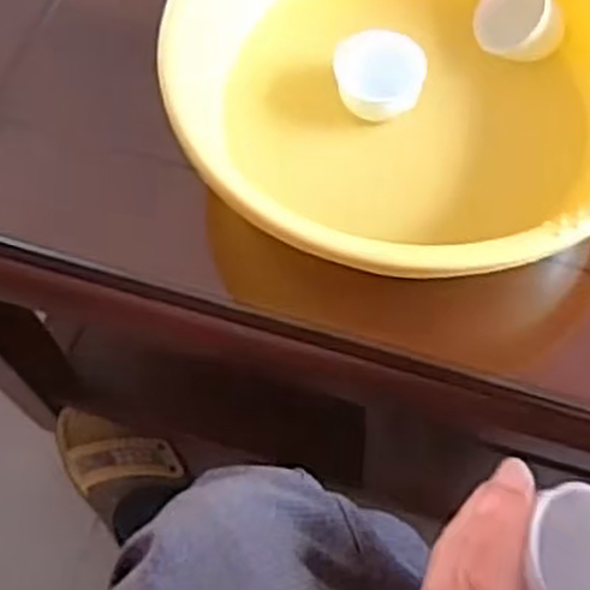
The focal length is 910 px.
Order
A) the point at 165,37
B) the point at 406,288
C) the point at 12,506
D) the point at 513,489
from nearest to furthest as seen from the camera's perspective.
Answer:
the point at 513,489, the point at 165,37, the point at 406,288, the point at 12,506

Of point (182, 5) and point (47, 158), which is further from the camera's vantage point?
point (47, 158)

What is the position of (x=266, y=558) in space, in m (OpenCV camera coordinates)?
(-0.013, 0.118, 0.415)

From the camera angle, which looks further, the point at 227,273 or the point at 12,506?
the point at 12,506

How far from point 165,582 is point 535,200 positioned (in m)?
0.312

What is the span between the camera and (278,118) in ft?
1.806

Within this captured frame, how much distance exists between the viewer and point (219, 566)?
0.412 metres

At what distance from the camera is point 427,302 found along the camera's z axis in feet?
2.042

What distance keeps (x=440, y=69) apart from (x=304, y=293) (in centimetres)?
17.8

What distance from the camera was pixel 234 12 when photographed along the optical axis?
0.549 metres

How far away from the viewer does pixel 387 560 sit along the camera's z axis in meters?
0.449

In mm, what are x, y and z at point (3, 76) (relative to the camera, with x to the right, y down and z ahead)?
(-208, -156, 659)

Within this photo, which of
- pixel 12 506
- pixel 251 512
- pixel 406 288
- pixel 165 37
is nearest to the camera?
pixel 251 512

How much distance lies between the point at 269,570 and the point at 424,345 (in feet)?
0.810

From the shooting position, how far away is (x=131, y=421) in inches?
37.80

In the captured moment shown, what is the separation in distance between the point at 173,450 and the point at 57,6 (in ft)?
1.466

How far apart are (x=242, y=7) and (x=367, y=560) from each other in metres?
0.327

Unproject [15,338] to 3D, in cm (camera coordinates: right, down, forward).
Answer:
(-26.8, 4.1, 89.7)

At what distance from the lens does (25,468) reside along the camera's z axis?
58.89 inches

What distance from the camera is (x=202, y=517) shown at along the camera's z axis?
0.423m

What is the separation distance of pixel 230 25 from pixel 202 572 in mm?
314

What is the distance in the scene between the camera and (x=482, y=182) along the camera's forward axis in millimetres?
561

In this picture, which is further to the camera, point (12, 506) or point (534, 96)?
point (12, 506)
